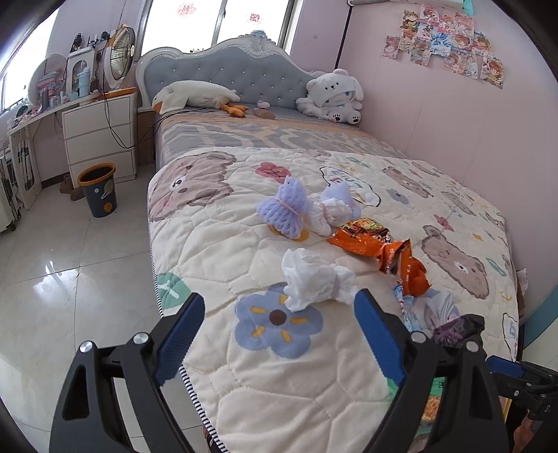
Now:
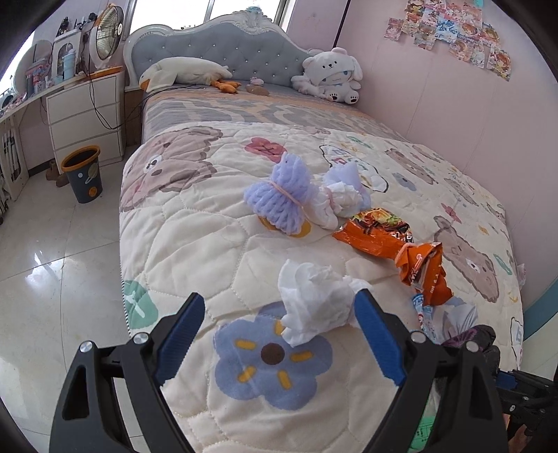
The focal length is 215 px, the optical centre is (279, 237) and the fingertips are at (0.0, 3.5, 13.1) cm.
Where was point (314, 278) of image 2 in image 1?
[305, 257]
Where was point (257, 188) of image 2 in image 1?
[267, 203]
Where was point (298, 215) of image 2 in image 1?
[297, 223]
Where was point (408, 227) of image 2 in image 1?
[388, 231]
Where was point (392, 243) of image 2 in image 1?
[373, 244]
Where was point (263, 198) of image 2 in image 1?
[271, 211]
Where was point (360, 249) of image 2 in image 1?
[348, 250]
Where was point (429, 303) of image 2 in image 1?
[409, 292]
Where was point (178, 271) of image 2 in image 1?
[207, 263]
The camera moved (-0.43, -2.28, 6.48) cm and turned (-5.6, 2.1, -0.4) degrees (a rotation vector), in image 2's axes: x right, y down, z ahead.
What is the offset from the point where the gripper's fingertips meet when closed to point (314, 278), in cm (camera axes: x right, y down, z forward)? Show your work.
In image 1: (305, 257)
Lens distortion: small
Corrected for the turn = (305, 257) rotated by (5.6, -2.1, 0.4) degrees = (297, 236)
Disparity in y = 236 - 278 = -42 px
Pixels from centre = 236 - 237 = -1 px
Depth = (focal length * move down - pixels from centre * move ahead) / disparity = (215 * (-2.28) - (-1) * 6.48) / (-42) = (-490.2 - (-6.48)) / (-42) = -483.72 / (-42) = 11.5 cm
Right of the camera = (x - centre x) * depth / focal length = (314 - 279) * 11.5 / 215 = 1.9 cm
Down from the camera = (y - centre y) * depth / focal length = (278 - 237) * 11.5 / 215 = 2.2 cm
From the fingertips = (right, down, depth) - fingertips = (1.9, 2.2, 11.5) - (0.0, 3.5, 13.1) = (1.9, -1.3, -1.6) cm
Would the fingertips close on that exact spot? maybe
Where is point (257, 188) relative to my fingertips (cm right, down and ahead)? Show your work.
In image 1: (267, 203)
Lens distortion: small
Corrected for the turn = (267, 203) rotated by (5.6, -2.1, 0.4) degrees = (259, 181)
Disparity in y = 181 - 188 = -7 px, too small to triangulate
Depth: about 20.2 cm
Right of the camera = (x - centre x) * depth / focal length = (257 - 279) * 20.2 / 215 = -2.1 cm
Down from the camera = (y - centre y) * depth / focal length = (188 - 237) * 20.2 / 215 = -4.6 cm
From the fingertips = (right, down, depth) - fingertips = (-2.1, -4.6, 20.2) - (0.0, 3.5, 13.1) = (-2.1, -8.1, 7.1) cm
Would the fingertips close on that exact spot? no
